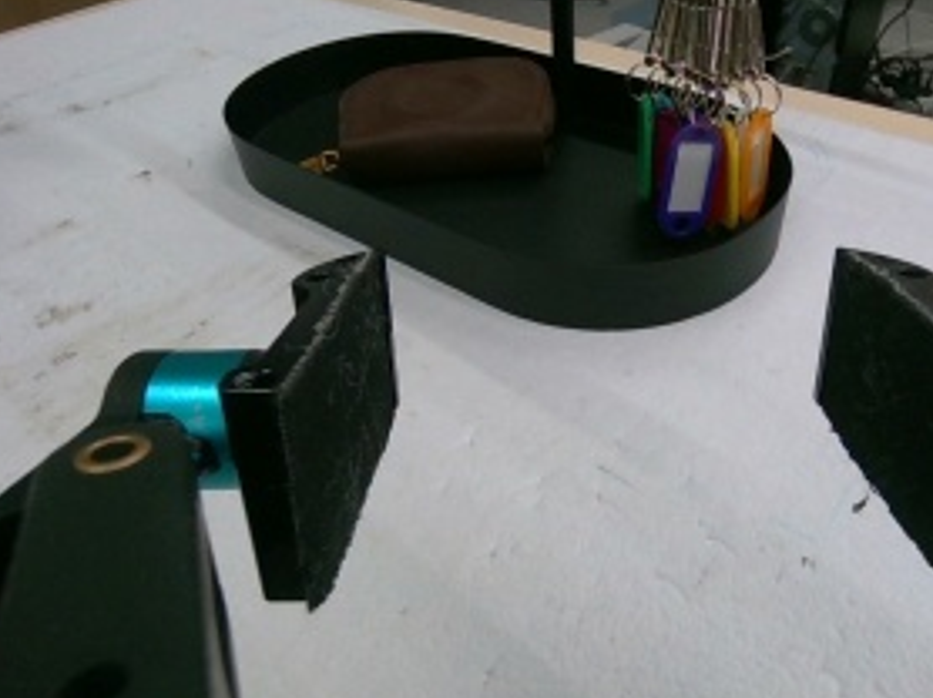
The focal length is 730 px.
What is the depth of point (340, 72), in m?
0.433
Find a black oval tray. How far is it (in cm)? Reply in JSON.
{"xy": [592, 300], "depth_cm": 26.2}
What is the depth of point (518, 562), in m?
0.201
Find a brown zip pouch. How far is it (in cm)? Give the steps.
Position in the image: (441, 112)
Edge pixels: (342, 127), (556, 108)
Size in pixels = sqrt((556 - 342)^2 + (127 - 108)^2) = 215 px
Physical size ≈ 10.4 cm
Depth = focal length * physical size / size in pixels = 730 * 10.4 / 215 = 35.3 cm
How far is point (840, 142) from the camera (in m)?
0.374
